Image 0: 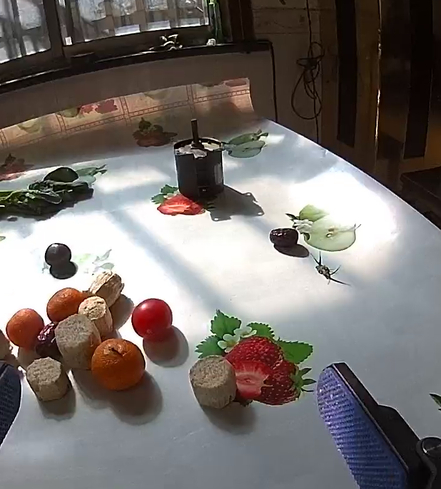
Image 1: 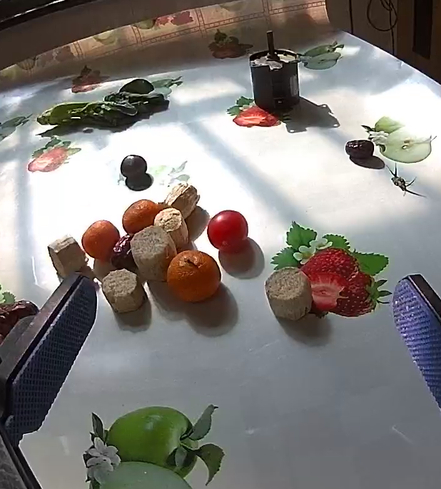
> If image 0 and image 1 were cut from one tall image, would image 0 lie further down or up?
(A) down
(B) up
B
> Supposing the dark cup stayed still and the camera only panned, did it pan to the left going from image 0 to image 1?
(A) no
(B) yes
B
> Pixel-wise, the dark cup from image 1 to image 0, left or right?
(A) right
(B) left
B
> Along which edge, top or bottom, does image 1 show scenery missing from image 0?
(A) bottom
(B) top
A
